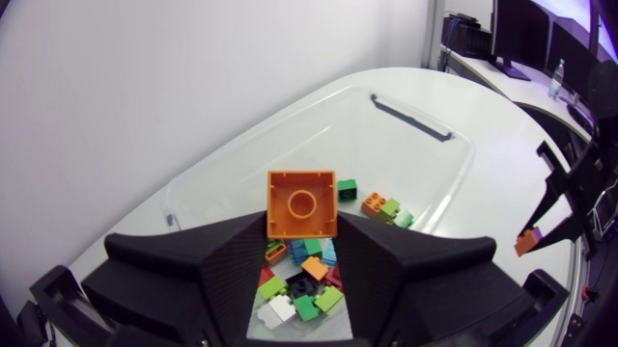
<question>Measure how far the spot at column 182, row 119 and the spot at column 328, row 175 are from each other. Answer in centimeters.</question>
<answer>41.3</answer>
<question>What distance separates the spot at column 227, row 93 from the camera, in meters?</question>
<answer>0.465</answer>
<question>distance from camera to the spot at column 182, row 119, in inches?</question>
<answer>16.2</answer>
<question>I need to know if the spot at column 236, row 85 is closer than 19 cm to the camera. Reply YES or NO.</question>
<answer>NO</answer>
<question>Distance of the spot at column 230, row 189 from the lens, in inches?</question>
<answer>8.9</answer>
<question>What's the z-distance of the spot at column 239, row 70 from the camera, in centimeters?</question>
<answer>46.0</answer>
